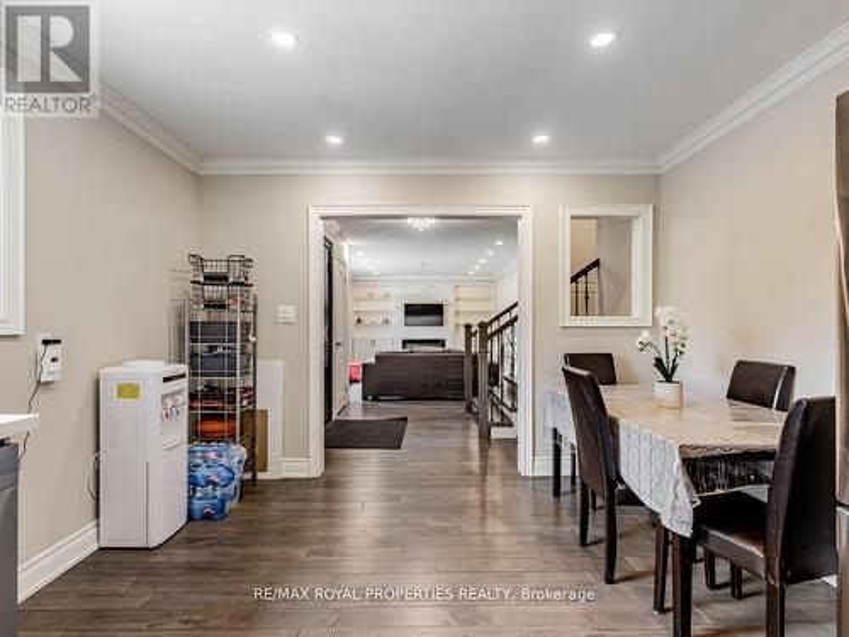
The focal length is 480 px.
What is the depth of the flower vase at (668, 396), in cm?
260.4
